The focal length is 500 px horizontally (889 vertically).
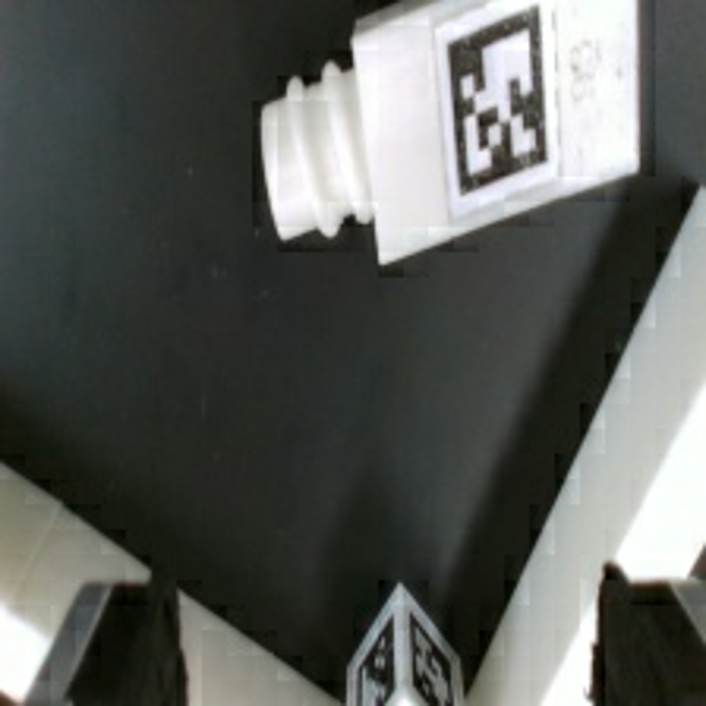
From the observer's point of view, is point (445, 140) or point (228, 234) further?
point (228, 234)

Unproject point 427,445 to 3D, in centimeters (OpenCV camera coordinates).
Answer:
(2.3, 1.9, 16.7)

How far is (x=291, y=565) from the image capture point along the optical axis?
18.0 centimetres

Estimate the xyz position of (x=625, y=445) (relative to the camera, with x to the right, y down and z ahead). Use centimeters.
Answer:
(7.8, 1.6, 14.7)

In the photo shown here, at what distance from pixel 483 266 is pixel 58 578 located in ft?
0.480

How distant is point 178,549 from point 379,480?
0.244ft

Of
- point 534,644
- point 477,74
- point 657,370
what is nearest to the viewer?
point 477,74

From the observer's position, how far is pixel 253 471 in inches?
6.75

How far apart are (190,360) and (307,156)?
0.217ft

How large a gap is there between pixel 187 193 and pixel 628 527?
0.138 m

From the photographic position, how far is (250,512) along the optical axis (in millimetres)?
175

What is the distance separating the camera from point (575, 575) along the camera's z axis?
15.2cm

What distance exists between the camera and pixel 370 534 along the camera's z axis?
17.6 centimetres

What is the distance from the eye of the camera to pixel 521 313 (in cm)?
15.5

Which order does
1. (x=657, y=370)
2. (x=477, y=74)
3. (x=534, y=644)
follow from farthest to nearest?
(x=534, y=644) > (x=657, y=370) > (x=477, y=74)

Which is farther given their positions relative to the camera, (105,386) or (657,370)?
(105,386)

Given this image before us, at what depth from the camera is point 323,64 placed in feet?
0.459

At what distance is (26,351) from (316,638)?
11.3cm

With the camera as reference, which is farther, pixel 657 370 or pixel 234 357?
pixel 234 357

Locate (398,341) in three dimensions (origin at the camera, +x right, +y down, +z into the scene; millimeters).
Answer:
(13, -1, 159)

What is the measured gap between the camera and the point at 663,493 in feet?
0.442

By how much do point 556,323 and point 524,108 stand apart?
0.056 m

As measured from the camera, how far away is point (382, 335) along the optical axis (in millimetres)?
159
